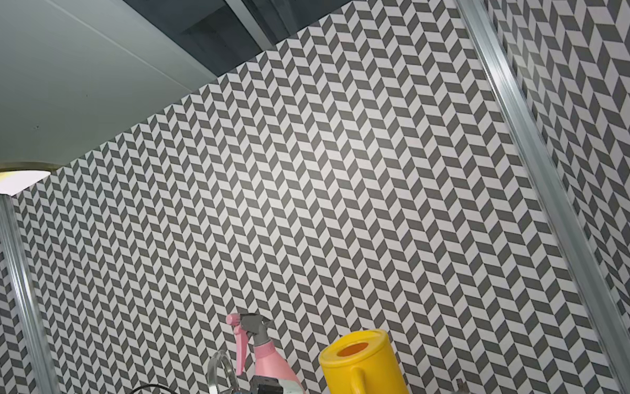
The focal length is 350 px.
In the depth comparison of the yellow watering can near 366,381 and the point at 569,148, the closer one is the yellow watering can near 366,381.
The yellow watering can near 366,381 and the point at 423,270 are 303 millimeters apart.
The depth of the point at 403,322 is 680 millimeters.
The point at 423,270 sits 677 millimeters from the camera.
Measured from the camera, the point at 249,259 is 727 millimeters away.
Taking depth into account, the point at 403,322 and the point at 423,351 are 57 millimeters apart.
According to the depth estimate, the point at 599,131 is 489 millimeters from the camera.
